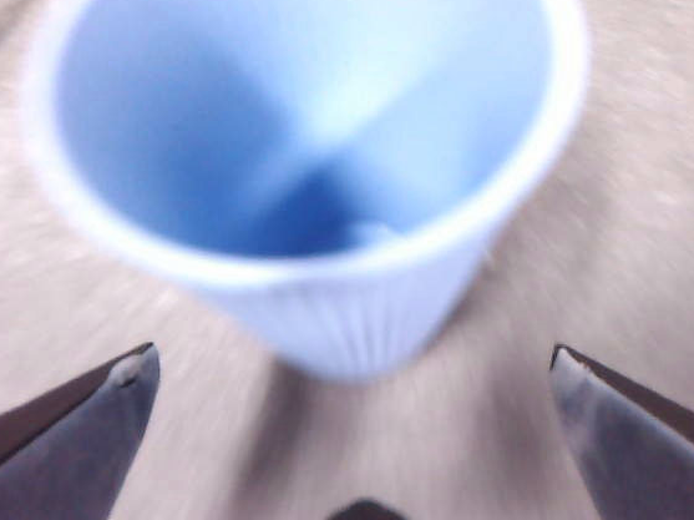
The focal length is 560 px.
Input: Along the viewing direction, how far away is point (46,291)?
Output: about 0.193 m
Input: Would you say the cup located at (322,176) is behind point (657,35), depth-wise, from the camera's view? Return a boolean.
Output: false
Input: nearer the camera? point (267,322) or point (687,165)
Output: point (267,322)
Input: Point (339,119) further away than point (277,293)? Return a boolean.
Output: true
